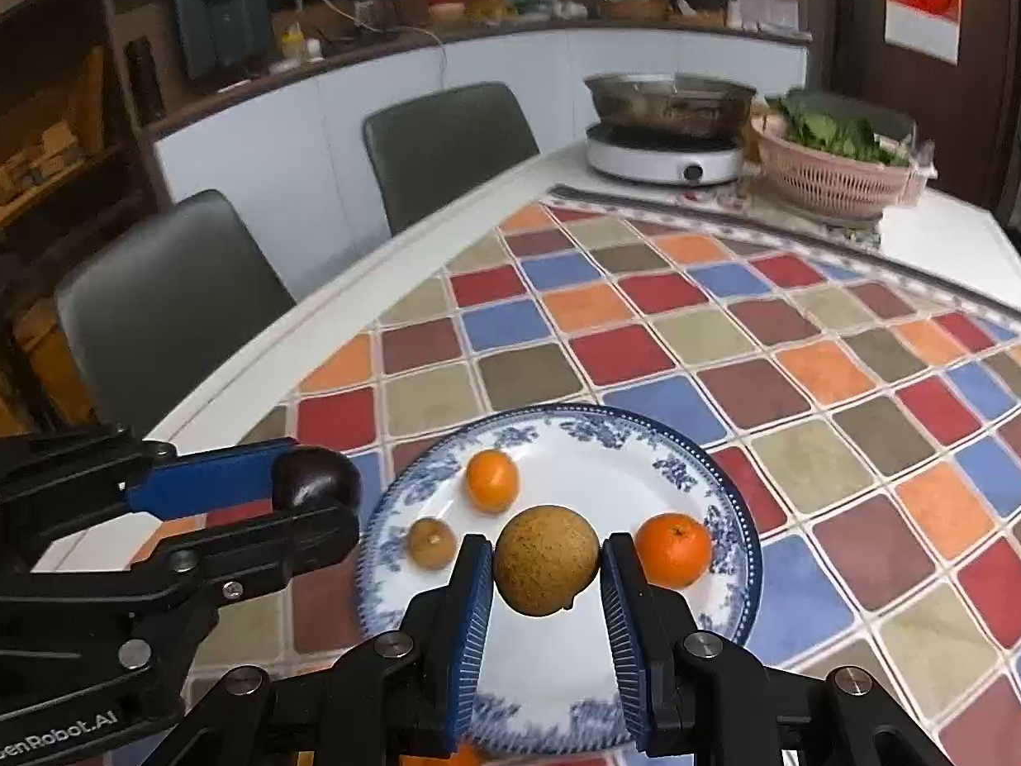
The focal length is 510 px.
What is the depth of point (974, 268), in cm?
50.4
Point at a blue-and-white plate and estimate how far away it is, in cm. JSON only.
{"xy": [619, 468], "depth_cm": 31.0}
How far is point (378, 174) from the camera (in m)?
0.741
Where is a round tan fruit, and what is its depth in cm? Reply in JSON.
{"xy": [545, 557], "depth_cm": 11.2}
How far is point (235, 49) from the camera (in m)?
0.871
